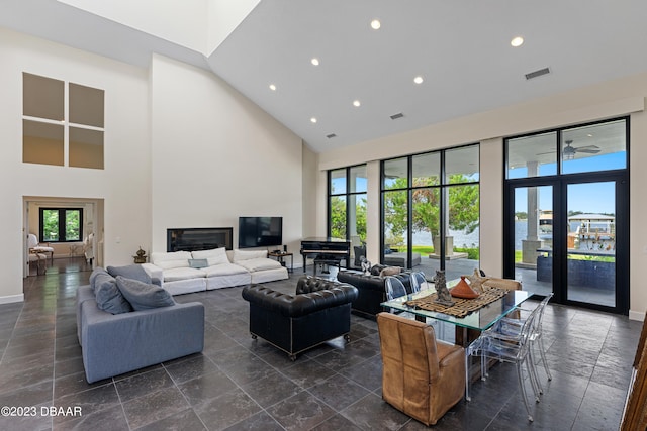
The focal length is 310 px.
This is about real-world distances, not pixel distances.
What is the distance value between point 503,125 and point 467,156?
42.4 inches

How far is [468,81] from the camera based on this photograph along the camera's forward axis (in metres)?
5.86

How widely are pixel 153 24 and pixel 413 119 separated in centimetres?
632

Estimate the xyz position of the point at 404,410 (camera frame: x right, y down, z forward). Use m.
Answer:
(0.68, 1.64, 2.61)

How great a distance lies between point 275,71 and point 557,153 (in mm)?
6178

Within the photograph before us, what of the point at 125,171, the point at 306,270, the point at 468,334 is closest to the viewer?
the point at 468,334

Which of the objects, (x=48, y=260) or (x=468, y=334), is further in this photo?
(x=48, y=260)

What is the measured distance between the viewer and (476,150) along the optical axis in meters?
7.01

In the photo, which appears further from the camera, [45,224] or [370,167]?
[45,224]

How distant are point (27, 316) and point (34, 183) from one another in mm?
2997

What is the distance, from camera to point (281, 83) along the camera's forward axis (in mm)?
7730

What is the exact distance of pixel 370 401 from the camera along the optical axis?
111 inches

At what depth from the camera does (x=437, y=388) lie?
2.48 m

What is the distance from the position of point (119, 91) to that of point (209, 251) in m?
4.56

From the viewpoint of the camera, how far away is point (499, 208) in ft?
21.2

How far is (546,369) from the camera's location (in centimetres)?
325

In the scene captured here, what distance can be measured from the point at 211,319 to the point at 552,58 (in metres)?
6.89

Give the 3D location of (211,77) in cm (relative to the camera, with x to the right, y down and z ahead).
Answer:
(-306, -379, 851)

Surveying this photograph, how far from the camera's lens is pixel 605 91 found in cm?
515

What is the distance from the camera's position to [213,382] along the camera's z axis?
3143 mm

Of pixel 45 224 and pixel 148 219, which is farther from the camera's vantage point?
pixel 45 224

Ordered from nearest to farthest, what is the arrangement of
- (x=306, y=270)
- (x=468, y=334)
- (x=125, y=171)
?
(x=468, y=334) → (x=125, y=171) → (x=306, y=270)

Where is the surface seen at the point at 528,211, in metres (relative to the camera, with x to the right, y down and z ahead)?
(4.08, -0.08, 6.19)
